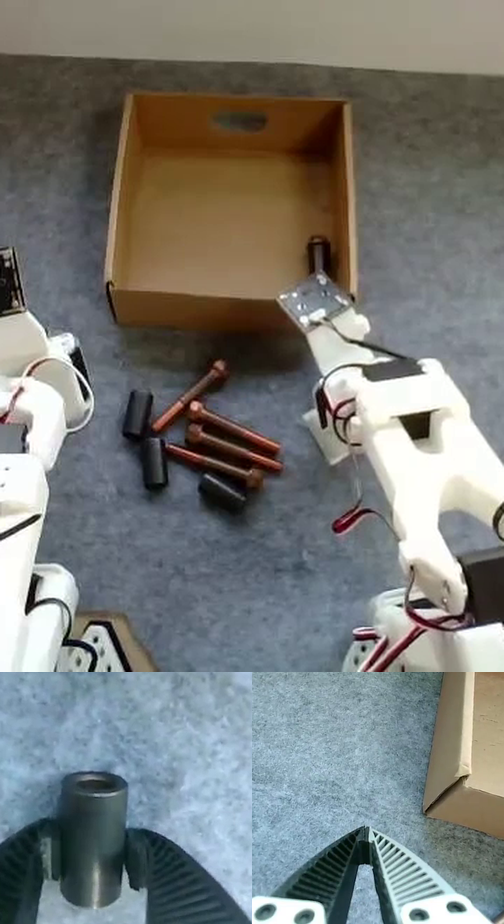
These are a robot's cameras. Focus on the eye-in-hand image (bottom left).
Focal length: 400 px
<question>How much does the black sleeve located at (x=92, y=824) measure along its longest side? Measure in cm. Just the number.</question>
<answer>3.8</answer>
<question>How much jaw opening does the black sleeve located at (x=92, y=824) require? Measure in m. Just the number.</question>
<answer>0.018</answer>
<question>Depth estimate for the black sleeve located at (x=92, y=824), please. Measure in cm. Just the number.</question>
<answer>10.3</answer>
